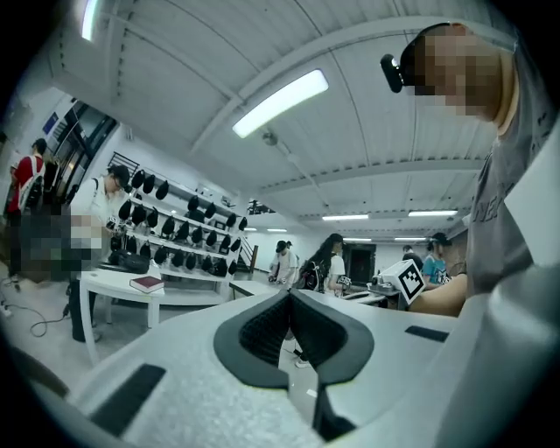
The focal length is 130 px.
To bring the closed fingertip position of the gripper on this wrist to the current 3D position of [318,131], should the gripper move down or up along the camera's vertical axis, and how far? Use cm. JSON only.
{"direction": "up", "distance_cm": 137.0}

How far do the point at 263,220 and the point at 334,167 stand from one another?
3.381 m

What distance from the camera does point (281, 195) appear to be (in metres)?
3.669

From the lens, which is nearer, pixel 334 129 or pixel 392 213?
pixel 334 129

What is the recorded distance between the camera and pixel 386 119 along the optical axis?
3.724 feet

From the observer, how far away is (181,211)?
5.978ft

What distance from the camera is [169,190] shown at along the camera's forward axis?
5.238 feet

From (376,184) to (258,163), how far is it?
97.33 inches

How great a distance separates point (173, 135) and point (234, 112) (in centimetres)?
148.8

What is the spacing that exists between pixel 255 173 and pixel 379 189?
110.15 inches

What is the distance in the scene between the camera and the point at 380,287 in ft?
0.715

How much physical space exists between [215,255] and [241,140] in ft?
6.688

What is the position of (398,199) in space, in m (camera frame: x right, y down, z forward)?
(2.732, -0.617, 2.605)

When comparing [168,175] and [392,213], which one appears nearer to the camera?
[392,213]

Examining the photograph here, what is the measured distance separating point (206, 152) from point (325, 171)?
250.4cm

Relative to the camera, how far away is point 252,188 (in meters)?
3.336

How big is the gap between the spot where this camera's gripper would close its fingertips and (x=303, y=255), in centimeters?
490.8

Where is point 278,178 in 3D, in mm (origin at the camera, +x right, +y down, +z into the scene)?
(-158, -1071, 3005)

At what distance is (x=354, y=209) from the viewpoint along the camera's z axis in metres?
3.704

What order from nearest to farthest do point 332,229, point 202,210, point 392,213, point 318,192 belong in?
point 202,210 < point 318,192 < point 392,213 < point 332,229

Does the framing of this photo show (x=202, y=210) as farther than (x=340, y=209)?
No

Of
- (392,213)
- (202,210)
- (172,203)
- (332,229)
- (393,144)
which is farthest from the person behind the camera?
(332,229)

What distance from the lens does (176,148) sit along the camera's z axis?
6.312ft

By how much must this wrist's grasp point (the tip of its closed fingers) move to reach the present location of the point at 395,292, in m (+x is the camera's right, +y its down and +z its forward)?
(0.186, 0.068, 0.070)

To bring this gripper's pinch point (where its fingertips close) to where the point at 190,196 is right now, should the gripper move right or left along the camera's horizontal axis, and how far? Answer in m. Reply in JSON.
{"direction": "left", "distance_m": 1.519}

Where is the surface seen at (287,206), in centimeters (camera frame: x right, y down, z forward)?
(6.6, -60.4, 428.9)

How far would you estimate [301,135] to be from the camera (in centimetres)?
174.0
